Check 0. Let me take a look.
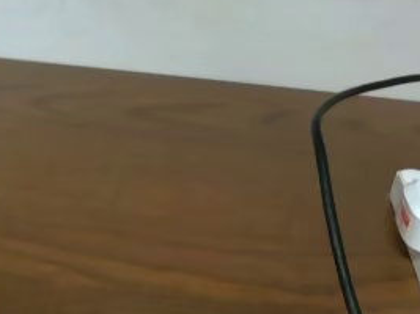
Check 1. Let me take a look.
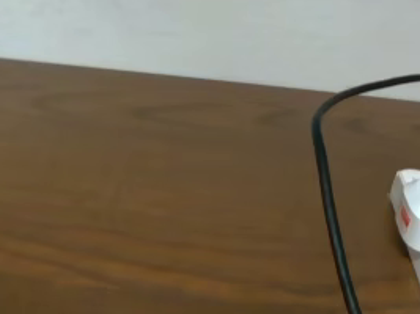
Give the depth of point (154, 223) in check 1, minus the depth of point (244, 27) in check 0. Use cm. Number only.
-20.4
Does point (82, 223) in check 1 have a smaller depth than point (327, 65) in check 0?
Yep
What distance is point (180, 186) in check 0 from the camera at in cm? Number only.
42.5
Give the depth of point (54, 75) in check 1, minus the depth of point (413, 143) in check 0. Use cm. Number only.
9.9
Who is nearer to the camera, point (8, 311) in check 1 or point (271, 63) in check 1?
point (8, 311) in check 1
